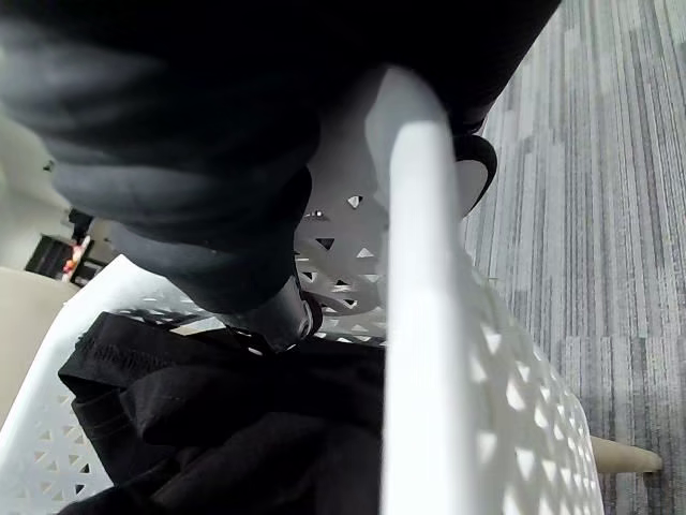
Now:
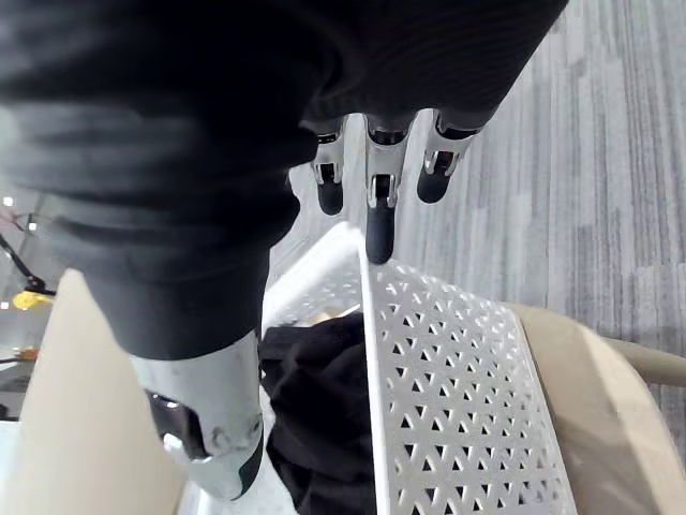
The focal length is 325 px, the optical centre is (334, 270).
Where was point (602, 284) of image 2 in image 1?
[535, 331]
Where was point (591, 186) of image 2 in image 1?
[531, 236]
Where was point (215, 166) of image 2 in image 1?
on the gripper
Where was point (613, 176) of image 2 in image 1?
[551, 230]
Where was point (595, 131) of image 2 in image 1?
[538, 186]
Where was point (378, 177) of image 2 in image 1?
moved
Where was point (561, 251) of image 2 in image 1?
[500, 294]
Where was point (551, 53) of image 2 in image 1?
[506, 109]
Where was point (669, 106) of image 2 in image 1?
[606, 173]
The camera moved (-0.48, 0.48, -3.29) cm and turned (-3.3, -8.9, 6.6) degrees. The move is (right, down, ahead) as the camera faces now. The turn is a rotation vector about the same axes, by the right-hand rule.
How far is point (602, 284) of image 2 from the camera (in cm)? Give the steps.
In image 1: (535, 331)
Lens distortion: small
With the camera's turn undone = (535, 331) rotated by (3.3, 8.9, -6.6) degrees = (616, 289)
Disparity in x = 616 - 602 = 14 px
Pixels from centre = 616 - 334 = 282 px
Depth = (focal length · move right - pixels from centre · move ahead) / disparity = (325 · (-0.48) - 282 · (-3.29)) / 14 = (-156 - (-927.78)) / 14 = 771.78 / 14 = 55.1 cm
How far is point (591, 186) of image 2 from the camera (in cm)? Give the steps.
In image 1: (531, 236)
Lens distortion: small
With the camera's turn undone = (531, 236) rotated by (3.3, 8.9, -6.6) degrees = (603, 183)
Disparity in x = 603 - 591 = 12 px
Pixels from centre = 603 - 334 = 269 px
Depth = (focal length · move right - pixels from centre · move ahead) / disparity = (325 · (-0.48) - 269 · (-3.29)) / 12 = (-156 - (-885.01)) / 12 = 729.01 / 12 = 60.8 cm
